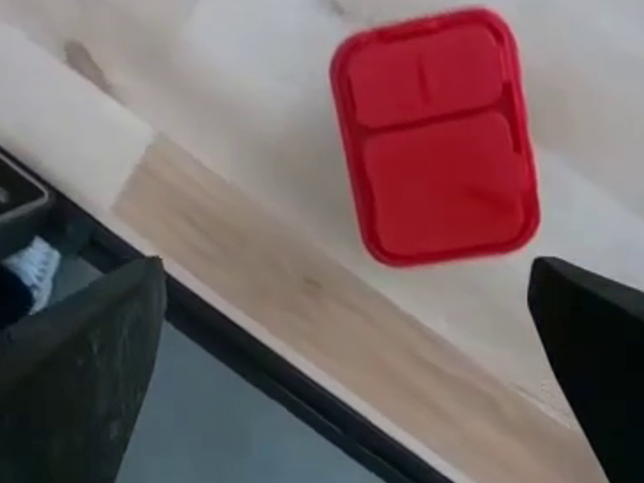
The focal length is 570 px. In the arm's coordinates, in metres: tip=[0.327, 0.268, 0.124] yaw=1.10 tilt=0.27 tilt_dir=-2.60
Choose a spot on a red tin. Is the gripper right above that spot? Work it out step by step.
Red tin: at (432, 137)
Where the gripper would land: (378, 214)
Offset right in the image: about 0.014 m
Offset up in the image: about 0.022 m
Image right, in the arm's axes = (cos(yaw), sin(yaw)) = (cos(1.10), sin(1.10)) = (0.454, 0.891)
Image up, in the arm's axes = (-sin(yaw), cos(yaw)) = (-0.891, 0.454)
Move = offset right * image right + offset up * image up = 0.014 * (0.454, 0.891) + 0.022 * (-0.891, 0.454) = (-0.013, 0.022) m
Goal = tip + move = (0.327, 0.268) + (-0.013, 0.022) = (0.314, 0.290) m
Length of the move = sqrt((-0.013)^2 + 0.022^2) = 0.026 m
Lined up (within 0.02 m)? 0.026 >= 0.02, so no
